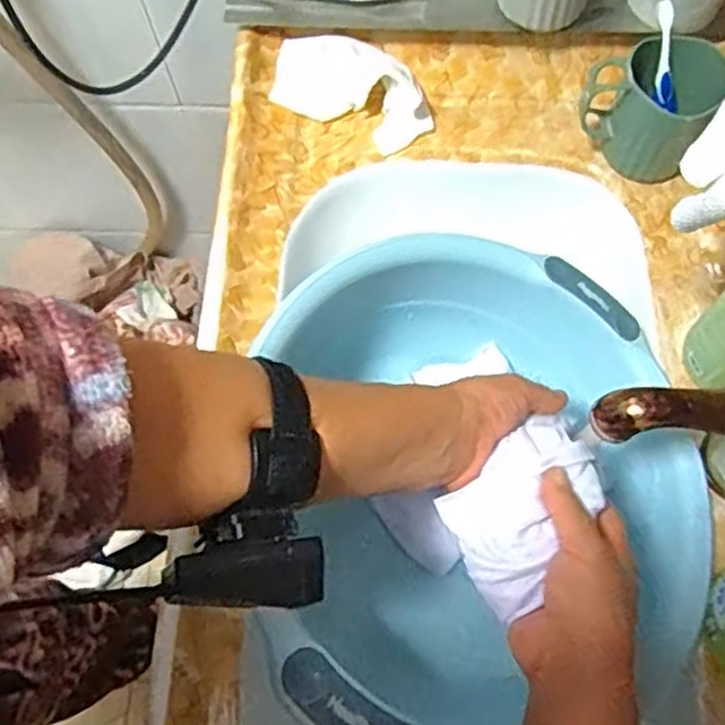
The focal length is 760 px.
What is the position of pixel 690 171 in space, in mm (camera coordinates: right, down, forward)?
(178, -103, 393)

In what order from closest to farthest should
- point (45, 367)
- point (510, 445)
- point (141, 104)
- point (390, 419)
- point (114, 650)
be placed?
point (45, 367) → point (390, 419) → point (510, 445) → point (141, 104) → point (114, 650)

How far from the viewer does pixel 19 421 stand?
0.25 metres

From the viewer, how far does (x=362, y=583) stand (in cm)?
61.8

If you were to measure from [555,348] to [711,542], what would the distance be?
196mm

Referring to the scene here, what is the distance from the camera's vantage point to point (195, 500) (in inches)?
13.37

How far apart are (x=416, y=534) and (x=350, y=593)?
0.228 feet

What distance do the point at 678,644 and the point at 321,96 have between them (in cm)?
54.6

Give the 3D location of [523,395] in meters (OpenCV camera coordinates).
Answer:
(0.107, 0.022, 0.501)

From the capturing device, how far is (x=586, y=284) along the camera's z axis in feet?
2.00

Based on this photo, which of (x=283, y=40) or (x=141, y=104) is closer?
(x=283, y=40)

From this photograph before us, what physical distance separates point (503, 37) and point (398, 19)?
0.10 metres

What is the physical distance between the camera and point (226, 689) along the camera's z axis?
536 millimetres

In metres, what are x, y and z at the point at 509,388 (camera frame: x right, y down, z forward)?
(0.097, 0.017, 0.495)

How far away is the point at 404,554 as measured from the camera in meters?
0.62

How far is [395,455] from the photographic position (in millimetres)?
416

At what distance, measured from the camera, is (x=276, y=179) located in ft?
2.25

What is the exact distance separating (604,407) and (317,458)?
0.19 m

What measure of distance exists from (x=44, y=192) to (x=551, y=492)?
1044 mm

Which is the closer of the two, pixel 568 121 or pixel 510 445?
pixel 510 445

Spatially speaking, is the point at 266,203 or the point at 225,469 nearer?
the point at 225,469

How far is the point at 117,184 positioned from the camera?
4.014ft

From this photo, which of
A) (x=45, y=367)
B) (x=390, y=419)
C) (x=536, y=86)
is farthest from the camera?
(x=536, y=86)
